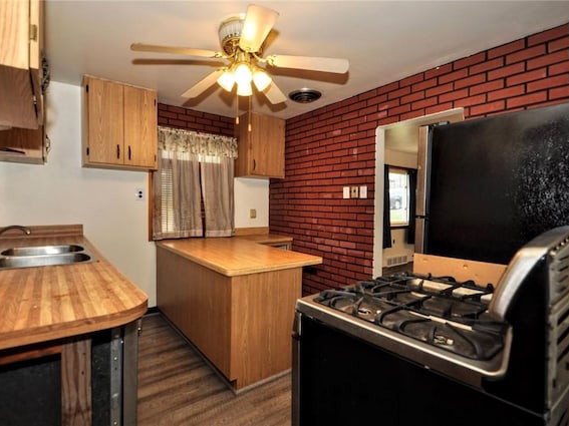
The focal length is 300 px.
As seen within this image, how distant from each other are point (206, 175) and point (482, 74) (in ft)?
9.04

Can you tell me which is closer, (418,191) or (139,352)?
(418,191)

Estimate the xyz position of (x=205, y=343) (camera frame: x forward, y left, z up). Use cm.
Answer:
(225, 61, -100)

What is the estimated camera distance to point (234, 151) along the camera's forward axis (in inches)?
147

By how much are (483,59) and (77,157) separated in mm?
3502

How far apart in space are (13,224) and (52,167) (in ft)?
1.92

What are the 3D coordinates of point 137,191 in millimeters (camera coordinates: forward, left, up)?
(3122, 1583, 228)

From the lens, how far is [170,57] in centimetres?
224

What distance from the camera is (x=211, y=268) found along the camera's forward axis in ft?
6.76

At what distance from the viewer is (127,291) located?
1100mm

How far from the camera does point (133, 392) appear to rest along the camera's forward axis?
1.09 metres

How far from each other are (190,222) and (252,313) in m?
1.76

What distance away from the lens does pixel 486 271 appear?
138 cm

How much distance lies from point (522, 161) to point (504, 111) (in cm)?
100

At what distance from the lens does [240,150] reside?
3710 mm

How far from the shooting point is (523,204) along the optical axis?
4.23 ft

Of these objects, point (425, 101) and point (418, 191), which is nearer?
point (418, 191)

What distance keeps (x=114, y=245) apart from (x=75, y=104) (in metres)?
1.42

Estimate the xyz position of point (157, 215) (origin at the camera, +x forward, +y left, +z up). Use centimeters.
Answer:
(317, 139, -2)

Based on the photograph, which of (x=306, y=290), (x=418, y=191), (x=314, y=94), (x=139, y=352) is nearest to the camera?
(x=418, y=191)

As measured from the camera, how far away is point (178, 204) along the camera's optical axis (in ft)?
11.0

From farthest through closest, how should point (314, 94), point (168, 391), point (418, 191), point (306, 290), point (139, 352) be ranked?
point (306, 290) → point (314, 94) → point (139, 352) → point (168, 391) → point (418, 191)

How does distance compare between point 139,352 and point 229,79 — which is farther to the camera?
point 139,352
